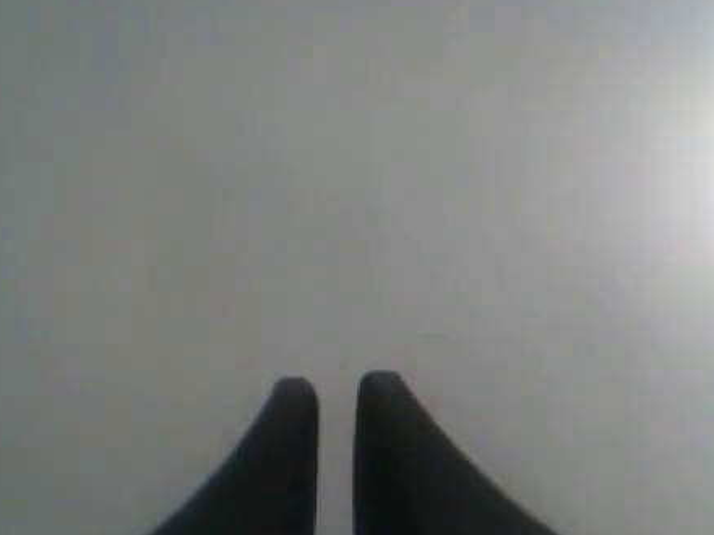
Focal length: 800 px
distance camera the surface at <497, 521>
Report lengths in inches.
about 3.0 inches

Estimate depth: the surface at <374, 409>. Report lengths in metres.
about 0.104 metres

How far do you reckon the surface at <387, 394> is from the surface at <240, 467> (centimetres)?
about 2.8 centimetres

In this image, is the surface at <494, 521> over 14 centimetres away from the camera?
no

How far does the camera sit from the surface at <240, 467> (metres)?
about 0.087 metres

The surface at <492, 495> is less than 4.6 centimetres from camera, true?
no

